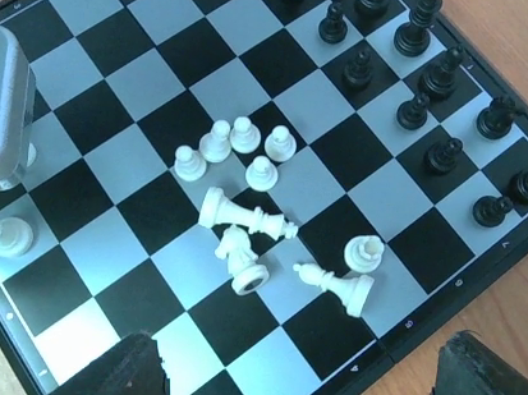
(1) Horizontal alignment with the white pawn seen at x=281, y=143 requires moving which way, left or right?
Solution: Left
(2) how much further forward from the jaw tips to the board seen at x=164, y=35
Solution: 209 millimeters
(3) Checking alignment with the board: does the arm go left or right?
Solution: Left
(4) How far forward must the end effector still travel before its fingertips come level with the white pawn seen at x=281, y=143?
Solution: 157 millimeters
